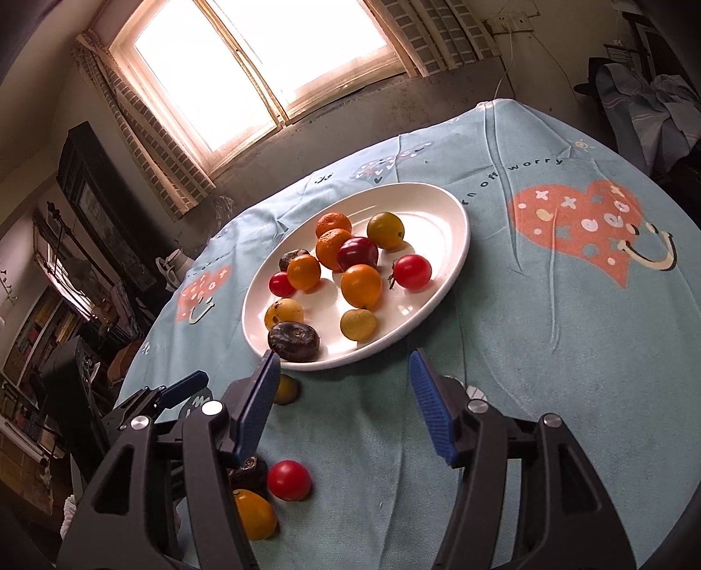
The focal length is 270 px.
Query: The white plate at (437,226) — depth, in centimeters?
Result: 25.7cm
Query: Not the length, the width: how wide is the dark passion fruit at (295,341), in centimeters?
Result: 4.3cm
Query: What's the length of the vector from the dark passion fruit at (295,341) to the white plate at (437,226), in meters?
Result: 0.174m
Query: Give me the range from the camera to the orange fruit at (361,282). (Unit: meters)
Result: 0.222m
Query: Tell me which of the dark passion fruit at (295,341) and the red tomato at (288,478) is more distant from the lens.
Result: the dark passion fruit
